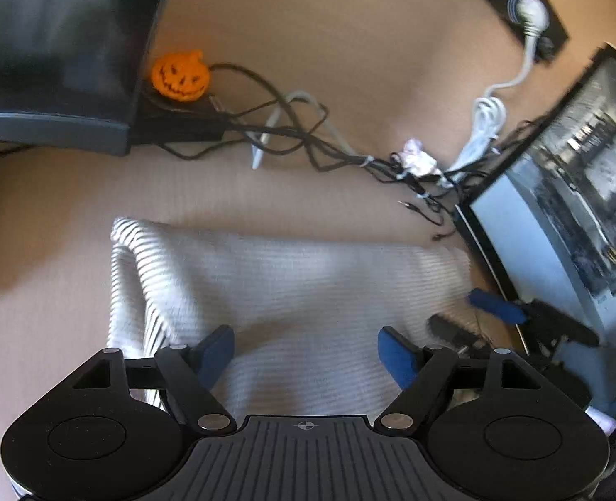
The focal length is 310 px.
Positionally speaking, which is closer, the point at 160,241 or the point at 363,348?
the point at 160,241

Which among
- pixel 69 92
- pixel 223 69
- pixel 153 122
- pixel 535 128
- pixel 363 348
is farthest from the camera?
pixel 535 128

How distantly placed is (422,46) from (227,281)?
350 mm

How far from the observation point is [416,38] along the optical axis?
0.288 meters

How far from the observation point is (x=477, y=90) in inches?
14.21

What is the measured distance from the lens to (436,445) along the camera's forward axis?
1.92 inches

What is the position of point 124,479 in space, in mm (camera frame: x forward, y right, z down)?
(36, -33, 41)

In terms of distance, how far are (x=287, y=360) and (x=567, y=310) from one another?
38.8 centimetres

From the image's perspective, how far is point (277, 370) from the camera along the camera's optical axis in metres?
0.153

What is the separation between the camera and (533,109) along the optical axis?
0.393 meters

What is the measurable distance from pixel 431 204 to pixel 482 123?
0.158m

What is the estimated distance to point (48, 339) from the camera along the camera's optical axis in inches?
5.12

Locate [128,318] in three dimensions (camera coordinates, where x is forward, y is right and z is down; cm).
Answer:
(14.2, -9.5, 3.6)

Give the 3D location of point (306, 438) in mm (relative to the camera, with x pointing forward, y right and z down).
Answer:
(54, 0, 38)

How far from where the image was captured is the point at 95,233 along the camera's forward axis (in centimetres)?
18.3

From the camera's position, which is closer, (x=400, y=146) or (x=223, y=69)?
(x=223, y=69)

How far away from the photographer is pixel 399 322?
21.3cm

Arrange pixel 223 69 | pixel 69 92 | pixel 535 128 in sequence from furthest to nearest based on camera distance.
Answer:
pixel 535 128 → pixel 223 69 → pixel 69 92

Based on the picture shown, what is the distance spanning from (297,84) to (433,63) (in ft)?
0.595

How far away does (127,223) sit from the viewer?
155 mm

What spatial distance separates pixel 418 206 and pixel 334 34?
0.862 ft

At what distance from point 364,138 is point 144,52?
1.152 feet

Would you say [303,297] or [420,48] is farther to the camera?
[420,48]
